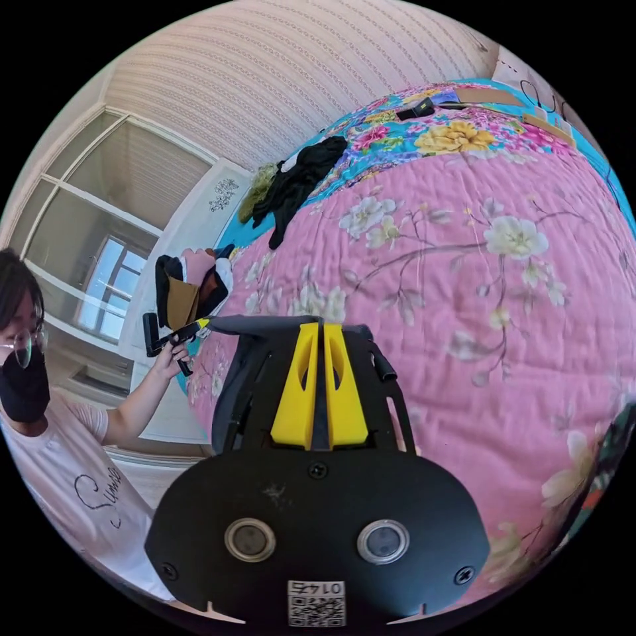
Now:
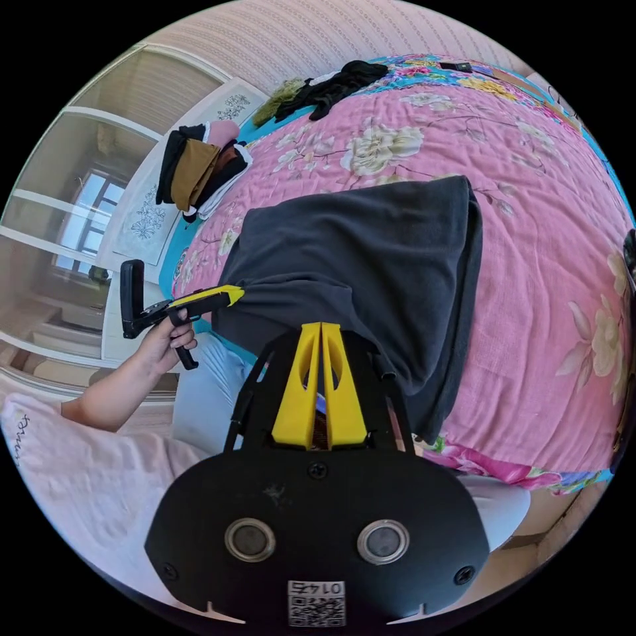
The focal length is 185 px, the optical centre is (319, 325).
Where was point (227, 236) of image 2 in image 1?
[215, 380]
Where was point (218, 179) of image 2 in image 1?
[204, 309]
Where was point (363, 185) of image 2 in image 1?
hidden
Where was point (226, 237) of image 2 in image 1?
[215, 380]
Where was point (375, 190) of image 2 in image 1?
hidden
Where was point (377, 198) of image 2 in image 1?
hidden
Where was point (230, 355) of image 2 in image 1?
hidden
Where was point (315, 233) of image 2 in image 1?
hidden
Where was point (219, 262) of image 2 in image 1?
[213, 401]
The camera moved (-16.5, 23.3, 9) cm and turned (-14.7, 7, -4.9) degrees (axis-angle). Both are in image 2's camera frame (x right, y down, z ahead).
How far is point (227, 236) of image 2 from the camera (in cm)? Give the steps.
Match in image 1: (215, 380)
Lens distortion: too large to triangulate
Estimated depth ≈ 40.7 cm
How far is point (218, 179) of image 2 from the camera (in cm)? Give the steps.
Match in image 1: (204, 309)
Lens distortion: too large to triangulate
Estimated depth ≈ 45.9 cm
